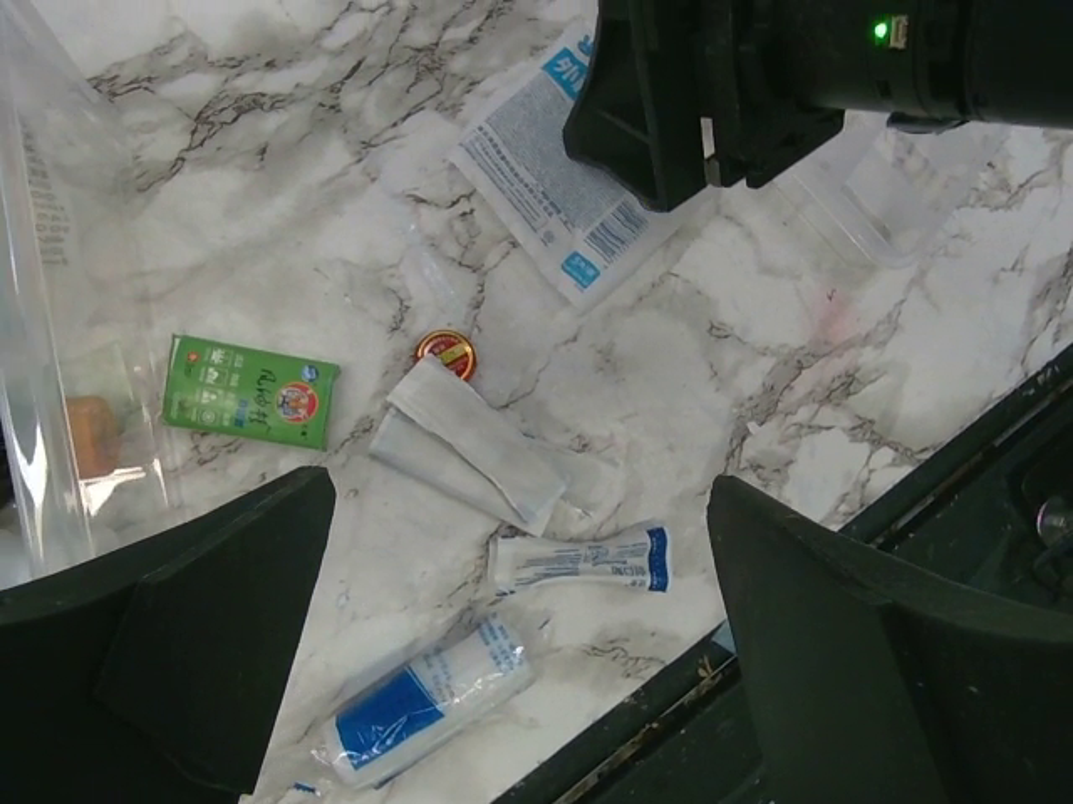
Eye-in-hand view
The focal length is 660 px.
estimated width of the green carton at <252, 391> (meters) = 0.03
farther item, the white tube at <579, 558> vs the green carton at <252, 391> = white tube
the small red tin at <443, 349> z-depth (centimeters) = 28
